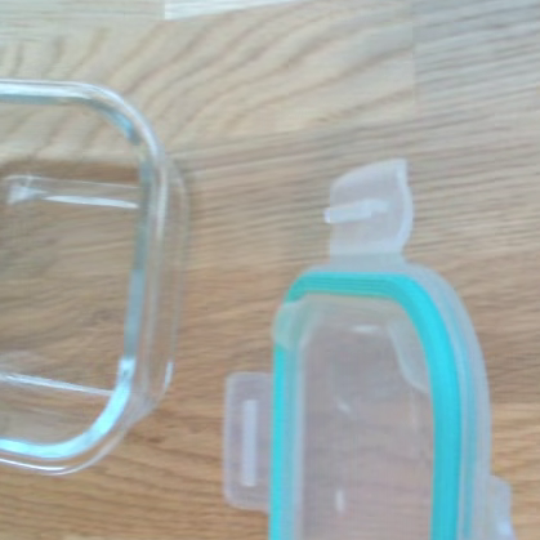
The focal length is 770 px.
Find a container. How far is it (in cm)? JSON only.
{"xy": [32, 196], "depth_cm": 32.3}
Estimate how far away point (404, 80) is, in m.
0.280
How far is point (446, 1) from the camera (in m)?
0.278
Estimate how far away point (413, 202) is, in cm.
27.4
